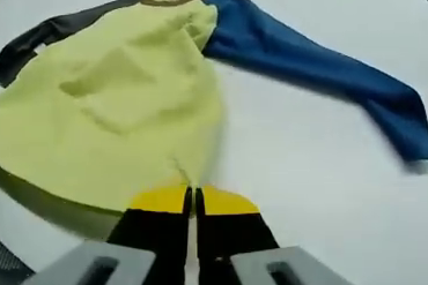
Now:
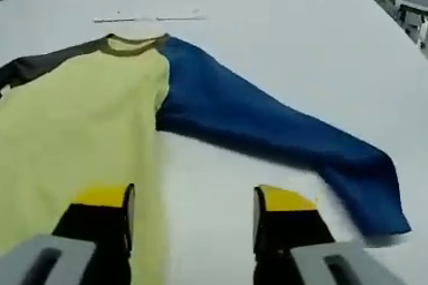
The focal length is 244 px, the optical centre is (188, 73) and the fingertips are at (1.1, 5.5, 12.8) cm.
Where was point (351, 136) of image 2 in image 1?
[384, 74]
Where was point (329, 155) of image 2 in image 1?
[367, 87]
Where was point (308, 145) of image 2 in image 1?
[349, 78]
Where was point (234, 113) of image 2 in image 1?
[281, 50]
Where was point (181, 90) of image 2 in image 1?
[230, 32]
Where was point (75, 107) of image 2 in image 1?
[124, 53]
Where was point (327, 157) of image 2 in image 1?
[367, 89]
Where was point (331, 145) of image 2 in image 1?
[367, 81]
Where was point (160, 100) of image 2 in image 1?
[206, 42]
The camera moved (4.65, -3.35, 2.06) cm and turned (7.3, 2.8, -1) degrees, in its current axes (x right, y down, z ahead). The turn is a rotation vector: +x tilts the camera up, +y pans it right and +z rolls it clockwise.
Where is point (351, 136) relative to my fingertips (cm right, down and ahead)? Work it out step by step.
Same point in image 1: (384, 74)
Lens distortion: too large to triangulate
Depth by eye: about 20.0 cm
Right of the camera: about 16.3 cm
Down from the camera: about 6.4 cm
From the fingertips = (right, down, depth) - fingertips = (16.3, 6.4, 20.0) - (1.1, 5.5, 12.8) = (15.2, 0.9, 7.2) cm
If I closed now, would that point be between the fingertips? no
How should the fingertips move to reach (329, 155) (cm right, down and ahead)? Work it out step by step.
Same point in image 1: (367, 87)
Lens distortion: too large to triangulate
Depth by eye: about 19.0 cm
Right of the camera: about 13.0 cm
Down from the camera: about 7.6 cm
From the fingertips = (right, down, depth) - fingertips = (13.0, 7.6, 19.0) - (1.1, 5.5, 12.8) = (11.9, 2.1, 6.2) cm
If I closed now, would that point be between the fingertips? no
